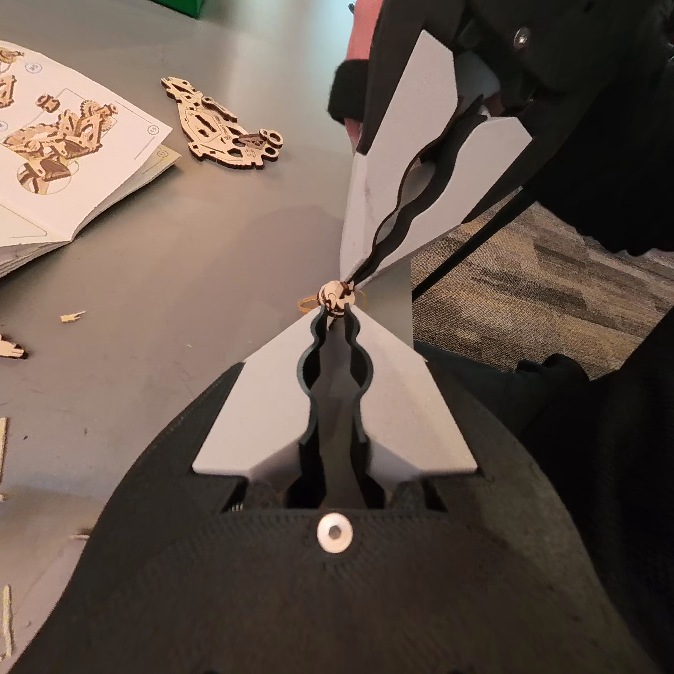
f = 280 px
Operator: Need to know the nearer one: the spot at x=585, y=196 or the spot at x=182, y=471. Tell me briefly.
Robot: That's the spot at x=182, y=471.
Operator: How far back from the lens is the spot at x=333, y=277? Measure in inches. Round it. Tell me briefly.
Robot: Estimated at 8 inches.
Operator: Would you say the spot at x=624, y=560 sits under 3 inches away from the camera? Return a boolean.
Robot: False
